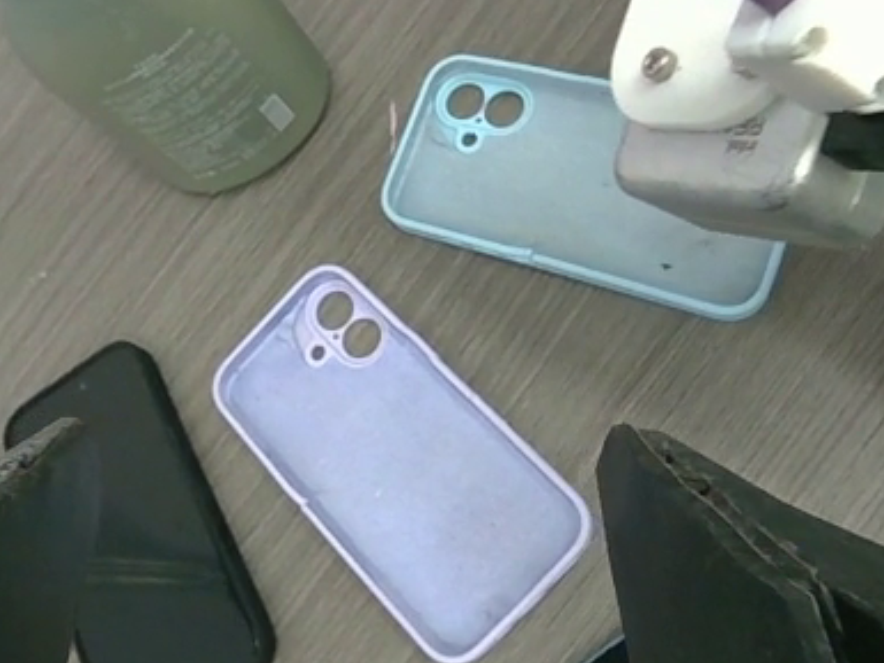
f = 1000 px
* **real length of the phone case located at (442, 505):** 153 mm
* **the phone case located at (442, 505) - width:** 76 mm
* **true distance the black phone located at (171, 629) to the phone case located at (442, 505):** 114 mm
